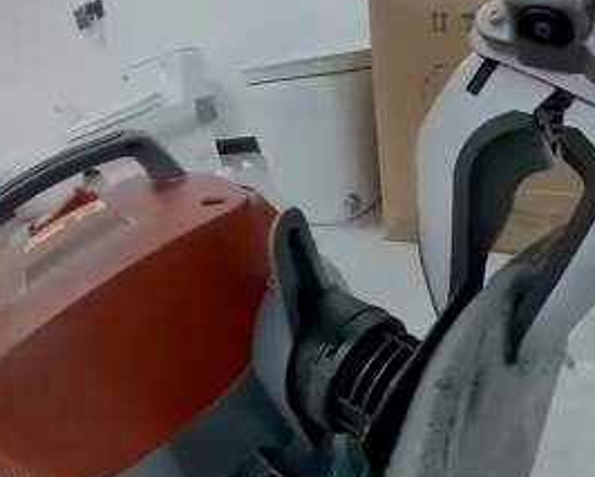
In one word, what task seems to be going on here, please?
Vacuuming
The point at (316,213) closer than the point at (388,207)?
no
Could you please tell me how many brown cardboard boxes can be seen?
There is one brown cardboard box.
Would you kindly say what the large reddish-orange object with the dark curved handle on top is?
A vacuum cleaner
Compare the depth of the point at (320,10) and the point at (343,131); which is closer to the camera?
the point at (343,131)
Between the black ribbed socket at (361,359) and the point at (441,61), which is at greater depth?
the point at (441,61)
